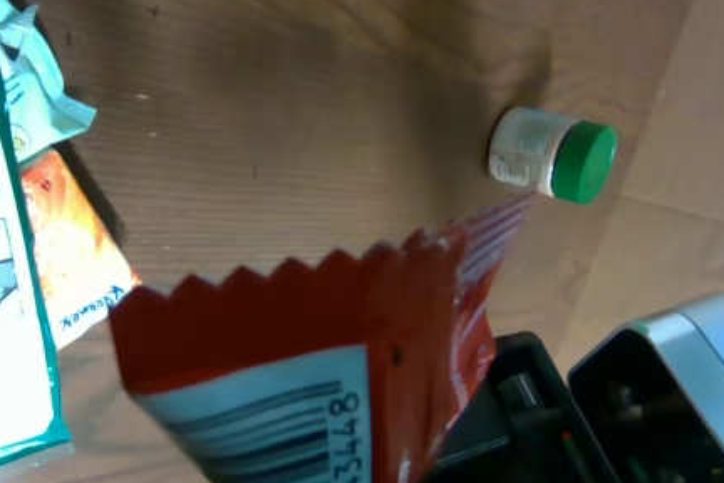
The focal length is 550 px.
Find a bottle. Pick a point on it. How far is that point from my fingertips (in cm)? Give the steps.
Where the fingertips would meet: at (301, 433), depth ≈ 9.5 cm
Bottle: at (550, 148), depth ≈ 43.6 cm
Ahead = object depth - fingertip depth = 43.6 - 9.5 = 34.1 cm
Right of the fingertips ≈ 19.7 cm
Down from the fingertips ≈ -10.7 cm
Distance = √(ahead² + right² + down²) = √(34.1² + 19.7² + (-10.7)²) = 40.8 cm
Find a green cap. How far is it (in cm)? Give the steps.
Position in the image: (589, 146)
Edge pixels: (571, 199), (596, 125)
Size in pixels = √((596 - 571)² + (199 - 125)²) = 78 px
Actual size ≈ 6.1 cm
Distance = focal length · actual size / size in pixels = 550 · 6.1 / 78 = 43.0 cm
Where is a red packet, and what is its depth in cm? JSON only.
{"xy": [305, 371], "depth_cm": 5.6}
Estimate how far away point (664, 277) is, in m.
0.790
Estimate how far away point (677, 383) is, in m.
0.097
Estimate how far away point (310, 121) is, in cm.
31.5
